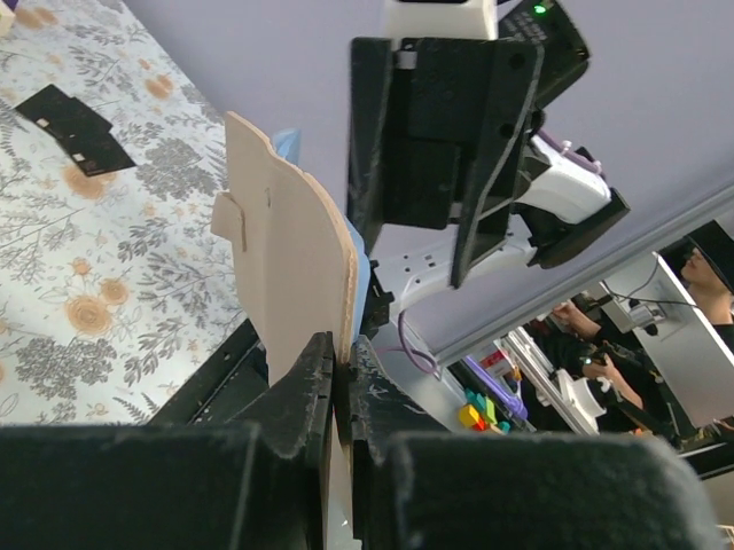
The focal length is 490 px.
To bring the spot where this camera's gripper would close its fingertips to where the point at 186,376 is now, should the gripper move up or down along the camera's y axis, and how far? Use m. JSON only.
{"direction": "down", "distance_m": 0.083}

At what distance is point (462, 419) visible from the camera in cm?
89.3

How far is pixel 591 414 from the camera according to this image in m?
1.442

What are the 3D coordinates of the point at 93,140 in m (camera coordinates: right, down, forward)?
(-0.329, -0.162, 0.577)

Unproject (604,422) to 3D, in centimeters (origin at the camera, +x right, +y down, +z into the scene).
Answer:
(69.5, 43.2, 145.8)

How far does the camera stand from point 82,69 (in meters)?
0.634

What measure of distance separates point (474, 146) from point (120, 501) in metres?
0.257

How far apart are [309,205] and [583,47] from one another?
0.804ft

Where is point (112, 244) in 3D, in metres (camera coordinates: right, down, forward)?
(-0.270, -0.032, 0.511)

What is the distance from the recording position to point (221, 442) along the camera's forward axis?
0.033 meters

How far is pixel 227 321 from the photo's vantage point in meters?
0.582

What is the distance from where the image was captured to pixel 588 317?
1.642 metres

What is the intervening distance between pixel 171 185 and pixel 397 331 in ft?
1.505

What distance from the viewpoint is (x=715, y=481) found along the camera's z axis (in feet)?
14.212

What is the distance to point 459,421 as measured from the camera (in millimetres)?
890

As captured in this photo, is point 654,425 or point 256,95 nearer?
point 256,95

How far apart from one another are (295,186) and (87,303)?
0.381 m

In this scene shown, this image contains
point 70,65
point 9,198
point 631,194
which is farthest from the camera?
point 631,194

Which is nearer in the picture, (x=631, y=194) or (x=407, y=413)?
(x=407, y=413)

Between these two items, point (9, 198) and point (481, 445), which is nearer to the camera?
point (481, 445)

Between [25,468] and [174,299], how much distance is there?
0.541 m

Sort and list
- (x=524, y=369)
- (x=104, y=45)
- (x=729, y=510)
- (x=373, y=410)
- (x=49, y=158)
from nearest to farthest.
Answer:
(x=373, y=410) → (x=49, y=158) → (x=104, y=45) → (x=524, y=369) → (x=729, y=510)

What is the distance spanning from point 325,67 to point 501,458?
86.3 centimetres

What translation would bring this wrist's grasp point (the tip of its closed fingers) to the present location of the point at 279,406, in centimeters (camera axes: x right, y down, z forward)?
(-0.7, 0.3, -6.2)

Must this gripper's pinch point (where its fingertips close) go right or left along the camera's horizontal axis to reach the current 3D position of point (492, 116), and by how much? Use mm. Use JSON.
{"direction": "right", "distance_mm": 68}

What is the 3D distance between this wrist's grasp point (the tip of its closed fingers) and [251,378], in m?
0.443

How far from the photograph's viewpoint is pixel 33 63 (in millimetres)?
570
